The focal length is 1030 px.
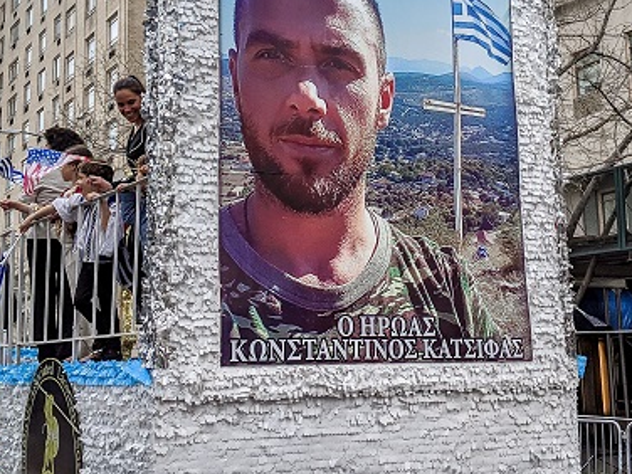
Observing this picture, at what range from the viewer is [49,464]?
5404 mm

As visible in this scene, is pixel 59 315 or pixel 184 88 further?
pixel 59 315

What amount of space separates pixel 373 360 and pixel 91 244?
1750mm

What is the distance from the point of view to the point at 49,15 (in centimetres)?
5494

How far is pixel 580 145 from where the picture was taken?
23817mm

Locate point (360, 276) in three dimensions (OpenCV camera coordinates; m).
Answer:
(0.22, 0.19, 5.02)

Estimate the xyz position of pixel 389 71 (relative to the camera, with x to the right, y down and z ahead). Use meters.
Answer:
(0.37, -0.84, 5.20)

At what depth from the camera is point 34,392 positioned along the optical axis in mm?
5653

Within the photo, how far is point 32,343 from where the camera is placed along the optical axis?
600 cm

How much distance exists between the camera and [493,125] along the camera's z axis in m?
5.55

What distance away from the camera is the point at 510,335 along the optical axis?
5.45 metres

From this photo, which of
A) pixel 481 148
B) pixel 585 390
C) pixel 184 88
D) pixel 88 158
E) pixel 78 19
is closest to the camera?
pixel 184 88

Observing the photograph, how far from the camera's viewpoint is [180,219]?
4573 mm

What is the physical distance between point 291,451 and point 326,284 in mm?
775

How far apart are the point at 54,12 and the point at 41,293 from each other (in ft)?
166

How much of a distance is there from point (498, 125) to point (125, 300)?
221 cm

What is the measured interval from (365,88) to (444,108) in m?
0.52

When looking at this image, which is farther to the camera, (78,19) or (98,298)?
(78,19)

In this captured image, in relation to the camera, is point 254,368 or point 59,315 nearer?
point 254,368

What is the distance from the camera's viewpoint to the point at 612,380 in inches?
796

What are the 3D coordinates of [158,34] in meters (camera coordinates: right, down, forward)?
(-0.70, -0.91, 4.60)

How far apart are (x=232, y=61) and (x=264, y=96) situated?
223 millimetres

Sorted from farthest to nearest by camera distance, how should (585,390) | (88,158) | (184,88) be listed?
(585,390), (88,158), (184,88)
